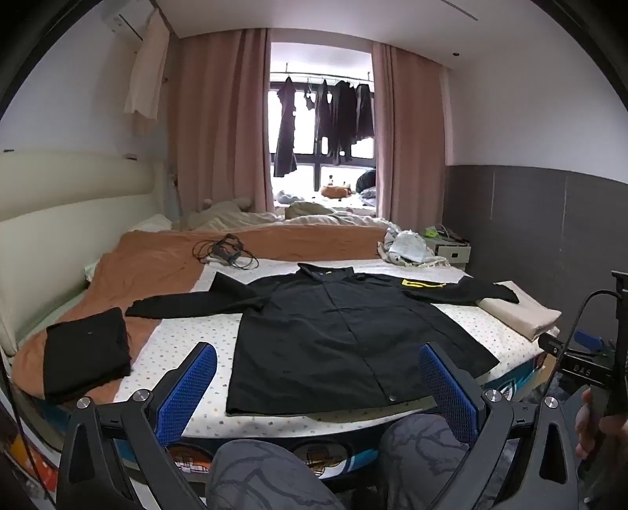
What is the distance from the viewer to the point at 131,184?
3.781 ft

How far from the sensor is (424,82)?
1552mm

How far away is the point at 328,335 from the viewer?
1.710ft

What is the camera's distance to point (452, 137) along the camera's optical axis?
1.775 m

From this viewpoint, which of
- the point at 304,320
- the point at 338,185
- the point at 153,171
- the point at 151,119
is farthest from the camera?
the point at 338,185

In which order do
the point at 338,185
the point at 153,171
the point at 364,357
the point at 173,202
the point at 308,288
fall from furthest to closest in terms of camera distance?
1. the point at 338,185
2. the point at 173,202
3. the point at 153,171
4. the point at 308,288
5. the point at 364,357

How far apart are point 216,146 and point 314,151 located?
4.224 feet

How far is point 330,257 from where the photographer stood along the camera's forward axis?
1185 millimetres

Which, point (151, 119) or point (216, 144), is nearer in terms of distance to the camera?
point (151, 119)

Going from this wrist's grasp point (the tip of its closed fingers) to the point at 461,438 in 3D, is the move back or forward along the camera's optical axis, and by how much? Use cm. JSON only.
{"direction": "back", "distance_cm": 7.0}

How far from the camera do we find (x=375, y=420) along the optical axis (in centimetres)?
33.6

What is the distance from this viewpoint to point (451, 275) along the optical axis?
95.8 cm

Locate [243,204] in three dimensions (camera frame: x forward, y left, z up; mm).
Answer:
(1745, 560, 532)

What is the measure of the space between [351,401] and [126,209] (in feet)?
5.011

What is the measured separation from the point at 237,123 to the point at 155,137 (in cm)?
68.5

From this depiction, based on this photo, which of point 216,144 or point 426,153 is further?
point 426,153

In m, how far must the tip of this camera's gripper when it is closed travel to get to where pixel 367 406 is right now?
0.280

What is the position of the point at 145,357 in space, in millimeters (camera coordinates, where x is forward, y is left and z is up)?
(400, 366, -179)

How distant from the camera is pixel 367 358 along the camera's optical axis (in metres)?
0.445

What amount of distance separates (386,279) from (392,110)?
1.597 meters

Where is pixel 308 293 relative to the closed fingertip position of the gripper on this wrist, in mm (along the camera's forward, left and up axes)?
(633, 26, -29)

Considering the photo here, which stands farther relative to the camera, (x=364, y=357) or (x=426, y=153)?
(x=426, y=153)

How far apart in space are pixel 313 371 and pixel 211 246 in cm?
84.1

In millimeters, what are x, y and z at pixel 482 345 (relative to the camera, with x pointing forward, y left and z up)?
(446, -383, -166)

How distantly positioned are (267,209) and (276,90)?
55.50 inches

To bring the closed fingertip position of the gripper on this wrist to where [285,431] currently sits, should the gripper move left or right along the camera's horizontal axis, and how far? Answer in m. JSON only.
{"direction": "left", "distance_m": 0.047}

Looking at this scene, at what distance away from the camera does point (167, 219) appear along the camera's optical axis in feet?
4.945
